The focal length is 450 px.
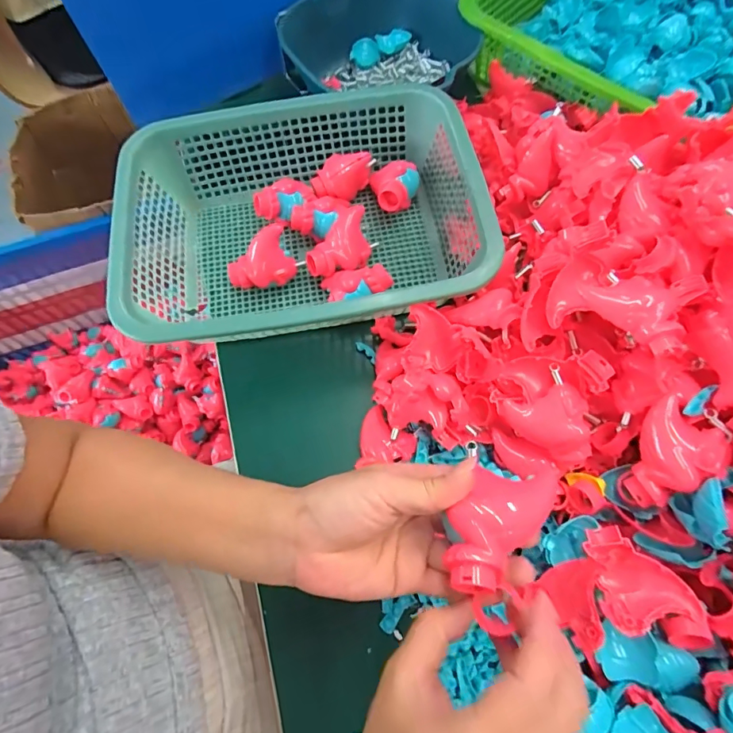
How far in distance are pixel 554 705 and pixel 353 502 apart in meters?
0.123

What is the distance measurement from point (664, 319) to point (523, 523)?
0.559 feet

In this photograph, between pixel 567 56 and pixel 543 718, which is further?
pixel 567 56

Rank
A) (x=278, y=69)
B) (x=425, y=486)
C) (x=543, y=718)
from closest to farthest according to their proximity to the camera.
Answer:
(x=543, y=718)
(x=425, y=486)
(x=278, y=69)

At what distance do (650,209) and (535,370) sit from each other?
0.165 metres

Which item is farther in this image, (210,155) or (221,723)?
(210,155)

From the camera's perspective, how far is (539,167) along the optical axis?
17.62 inches

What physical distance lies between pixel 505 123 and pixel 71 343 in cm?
110.3

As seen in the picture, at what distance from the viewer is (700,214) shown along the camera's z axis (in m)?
0.298

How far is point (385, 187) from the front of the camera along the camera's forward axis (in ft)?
1.592

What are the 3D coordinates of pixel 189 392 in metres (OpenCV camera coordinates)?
(-0.358, 0.052, 0.914)

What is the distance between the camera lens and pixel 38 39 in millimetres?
969

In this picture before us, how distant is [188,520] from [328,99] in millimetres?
430

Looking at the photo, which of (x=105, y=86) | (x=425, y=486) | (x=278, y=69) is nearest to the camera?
(x=425, y=486)

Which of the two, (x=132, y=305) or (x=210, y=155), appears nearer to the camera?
(x=132, y=305)

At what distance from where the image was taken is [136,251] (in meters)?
0.427

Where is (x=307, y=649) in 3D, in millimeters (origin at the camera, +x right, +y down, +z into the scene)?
(-48, 230, 366)

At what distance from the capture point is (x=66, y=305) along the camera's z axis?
41.25 inches

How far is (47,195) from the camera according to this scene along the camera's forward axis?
1.259 metres

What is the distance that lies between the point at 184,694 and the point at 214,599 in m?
0.078

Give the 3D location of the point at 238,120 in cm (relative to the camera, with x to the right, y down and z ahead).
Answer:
(-13.5, -25.9, 47.4)

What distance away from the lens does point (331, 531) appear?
0.243 metres

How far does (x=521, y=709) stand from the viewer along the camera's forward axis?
0.188 metres
